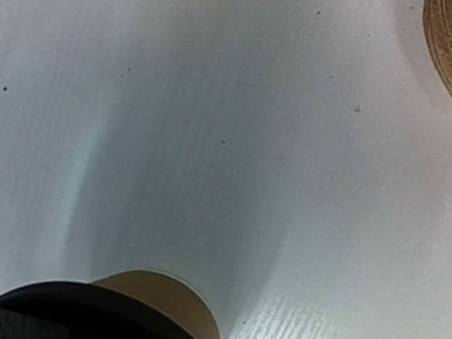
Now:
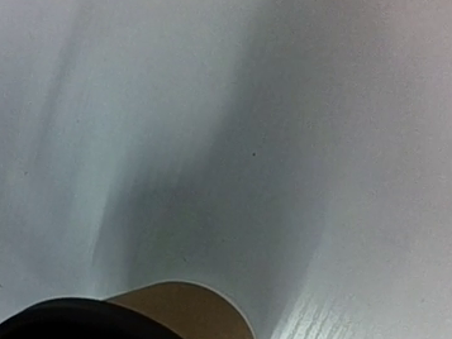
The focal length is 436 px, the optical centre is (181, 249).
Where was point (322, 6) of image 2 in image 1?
[319, 180]
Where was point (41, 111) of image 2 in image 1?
[34, 257]
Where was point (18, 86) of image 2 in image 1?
[8, 226]
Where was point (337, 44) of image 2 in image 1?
[330, 222]
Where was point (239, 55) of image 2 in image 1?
[235, 227]
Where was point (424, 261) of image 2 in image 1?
out of view
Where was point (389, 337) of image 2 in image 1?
out of view
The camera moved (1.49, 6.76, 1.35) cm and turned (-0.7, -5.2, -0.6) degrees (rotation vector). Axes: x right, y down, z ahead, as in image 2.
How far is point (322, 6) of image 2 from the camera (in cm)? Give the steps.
In image 1: (319, 180)
Lens distortion: too large to triangulate
Estimated depth ~ 14.9 cm
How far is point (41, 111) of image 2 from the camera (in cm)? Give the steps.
In image 1: (34, 257)
Lens distortion: too large to triangulate
Estimated depth ~ 19.7 cm
